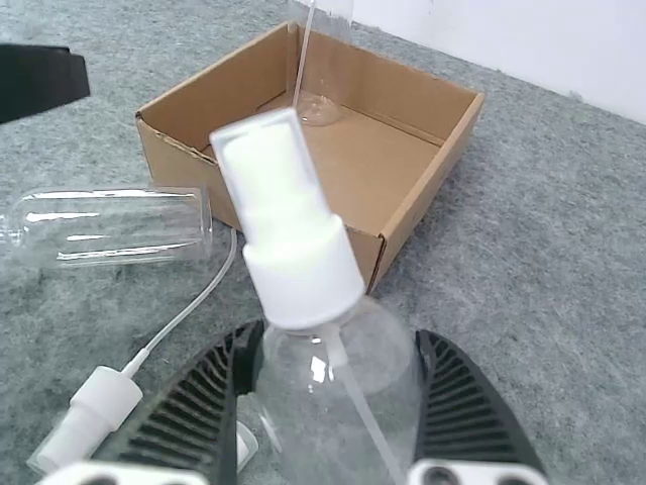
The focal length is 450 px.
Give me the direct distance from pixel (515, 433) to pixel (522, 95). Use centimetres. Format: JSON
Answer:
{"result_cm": 43.8}
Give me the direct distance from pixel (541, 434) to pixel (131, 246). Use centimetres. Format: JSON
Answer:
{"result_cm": 25.0}
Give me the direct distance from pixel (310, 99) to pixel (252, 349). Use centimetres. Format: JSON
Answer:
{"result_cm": 30.1}
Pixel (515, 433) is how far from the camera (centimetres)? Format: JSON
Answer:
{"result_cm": 8.5}
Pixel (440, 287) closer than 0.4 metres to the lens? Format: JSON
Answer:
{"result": true}
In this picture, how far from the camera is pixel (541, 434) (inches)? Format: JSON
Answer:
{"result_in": 9.3}
